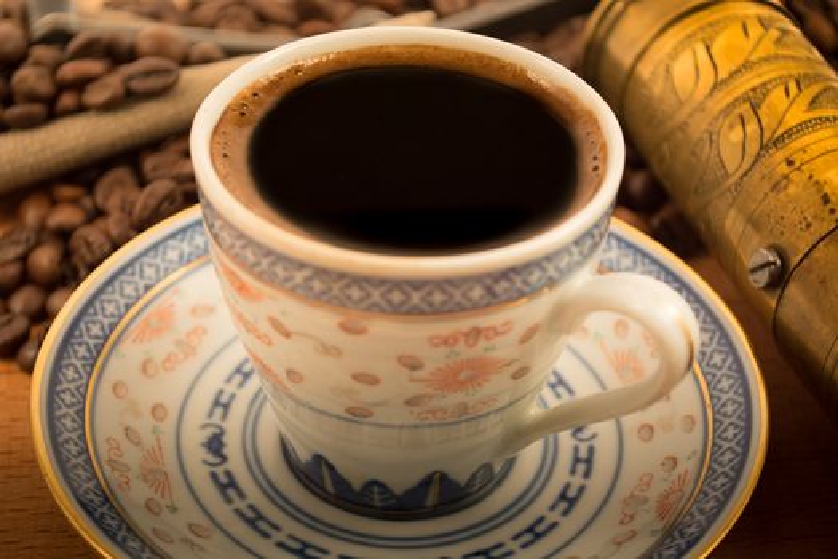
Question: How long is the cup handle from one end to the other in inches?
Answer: Around 1.4 in

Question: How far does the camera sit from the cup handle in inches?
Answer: Around 10.5 in

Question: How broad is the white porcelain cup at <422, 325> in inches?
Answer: Around 2.9 in

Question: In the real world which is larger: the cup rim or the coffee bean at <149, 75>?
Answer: The cup rim

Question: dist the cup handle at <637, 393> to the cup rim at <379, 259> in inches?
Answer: Around 2.1 in

